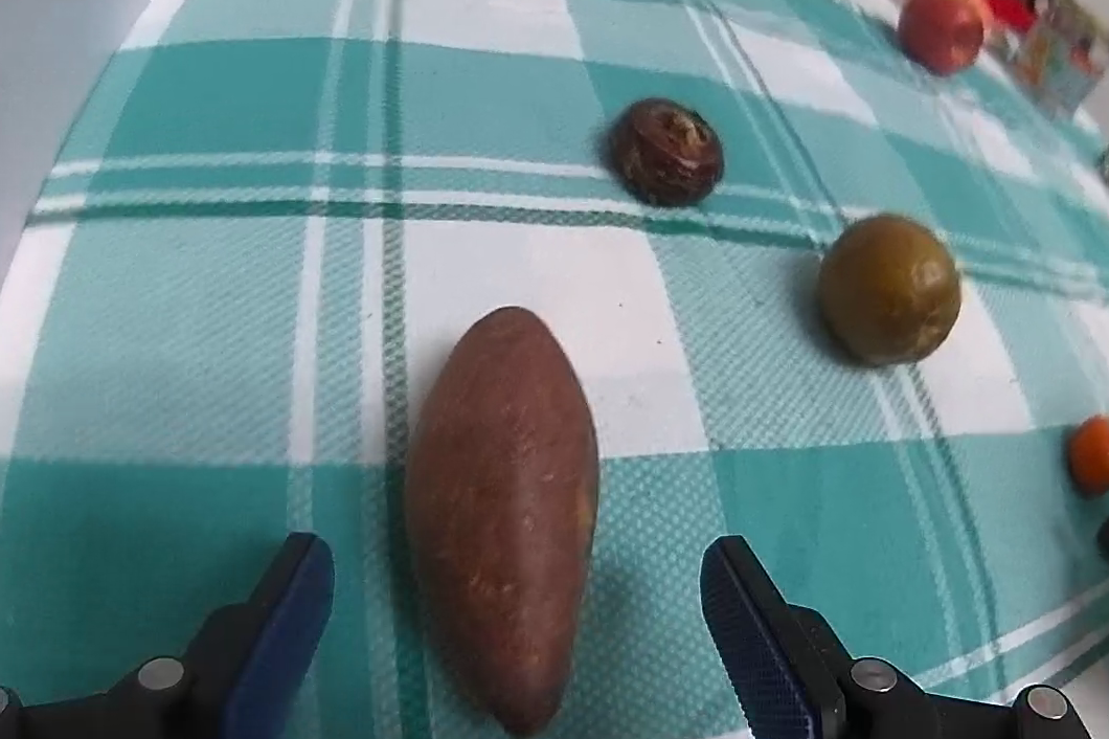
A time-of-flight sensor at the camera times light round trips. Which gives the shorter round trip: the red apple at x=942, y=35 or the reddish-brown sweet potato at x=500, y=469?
the reddish-brown sweet potato
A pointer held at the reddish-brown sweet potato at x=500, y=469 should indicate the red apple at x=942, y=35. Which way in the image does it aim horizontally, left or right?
right
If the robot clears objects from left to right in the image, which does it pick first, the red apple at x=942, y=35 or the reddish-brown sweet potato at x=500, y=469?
the reddish-brown sweet potato
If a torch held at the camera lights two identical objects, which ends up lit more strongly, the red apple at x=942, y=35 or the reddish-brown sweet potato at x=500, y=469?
the reddish-brown sweet potato
